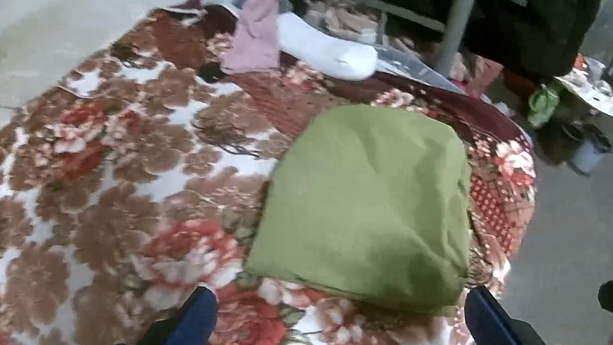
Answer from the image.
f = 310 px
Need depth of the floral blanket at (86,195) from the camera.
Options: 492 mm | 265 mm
492 mm
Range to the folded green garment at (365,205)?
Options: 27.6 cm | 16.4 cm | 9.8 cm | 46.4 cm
46.4 cm
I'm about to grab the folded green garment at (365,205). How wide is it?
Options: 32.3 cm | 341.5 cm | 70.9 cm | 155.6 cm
32.3 cm
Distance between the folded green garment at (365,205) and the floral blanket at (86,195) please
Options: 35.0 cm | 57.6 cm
57.6 cm
